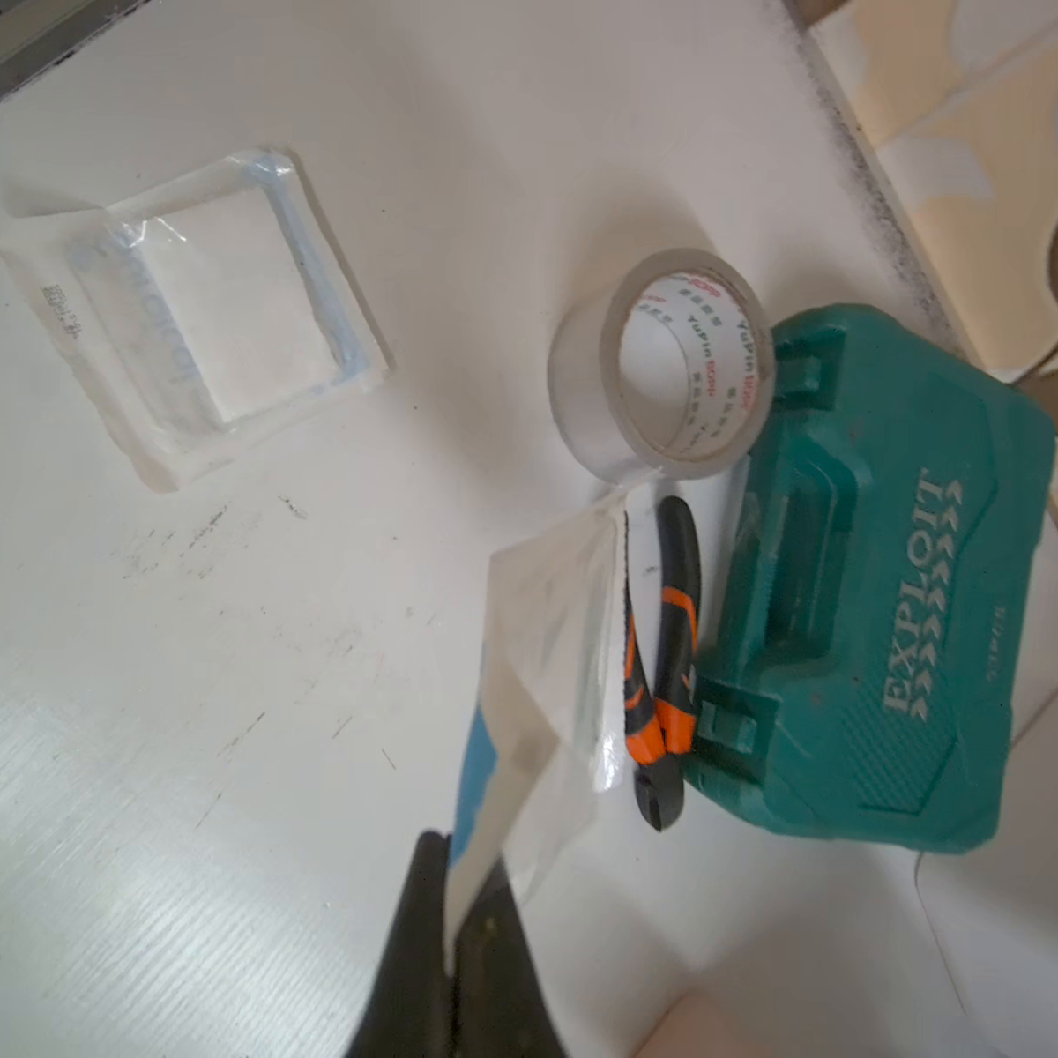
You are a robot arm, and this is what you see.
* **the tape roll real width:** 10.6 centimeters
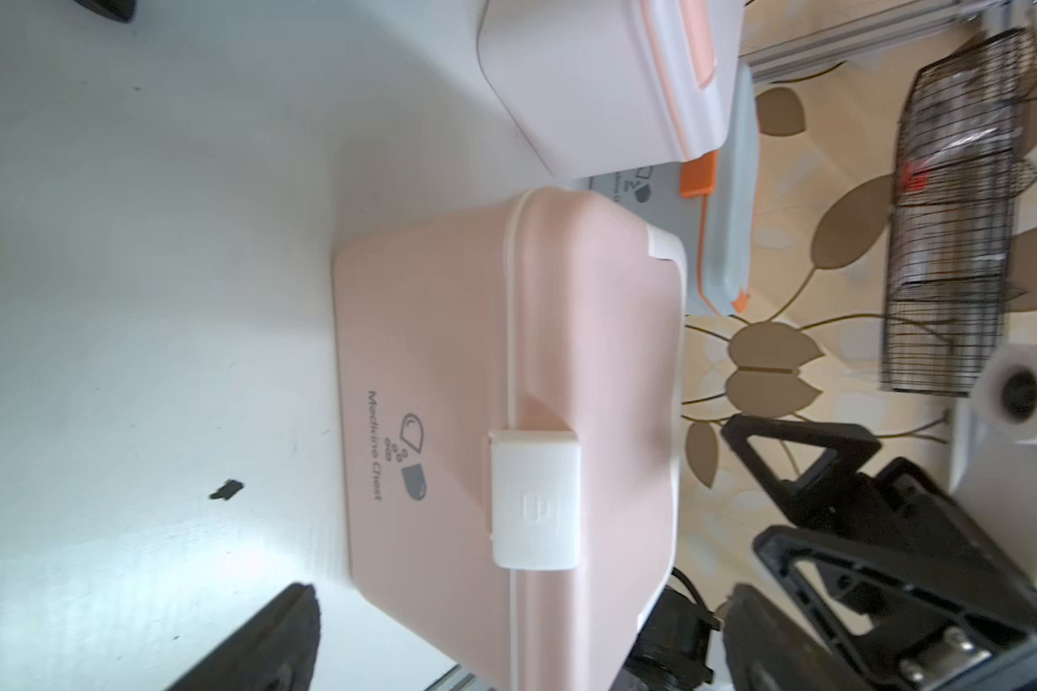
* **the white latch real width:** 3.2 centimeters
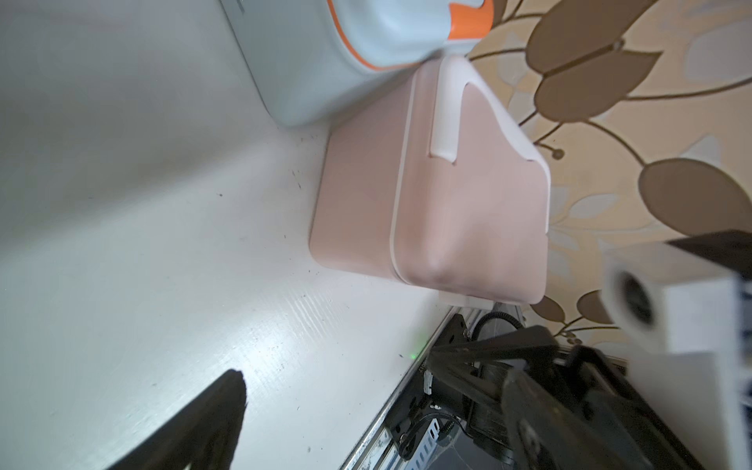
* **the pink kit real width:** 14.6 centimeters
